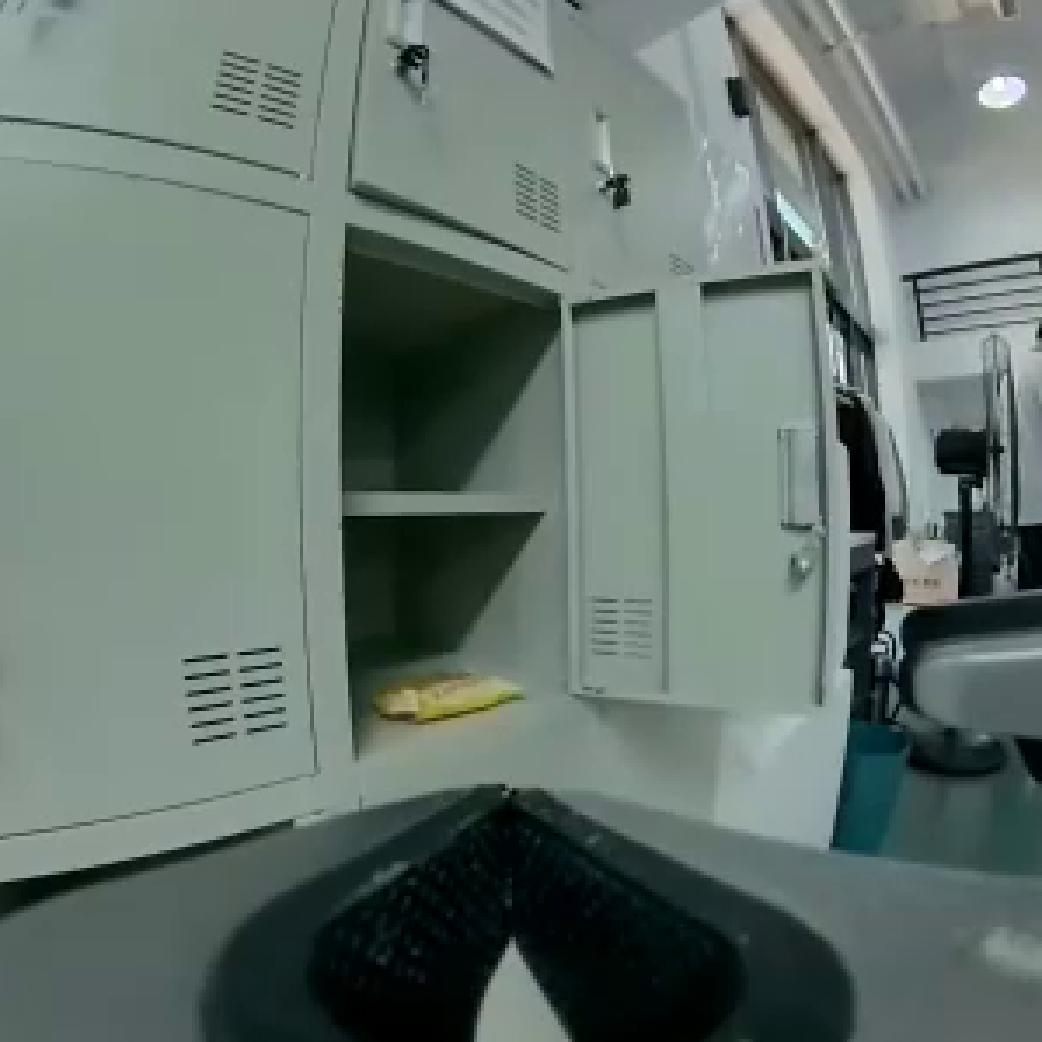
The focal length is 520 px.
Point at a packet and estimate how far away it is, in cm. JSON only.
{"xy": [437, 702], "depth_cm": 45.7}
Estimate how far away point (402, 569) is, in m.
0.832
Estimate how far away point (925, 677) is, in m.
0.143
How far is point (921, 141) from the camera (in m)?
3.532
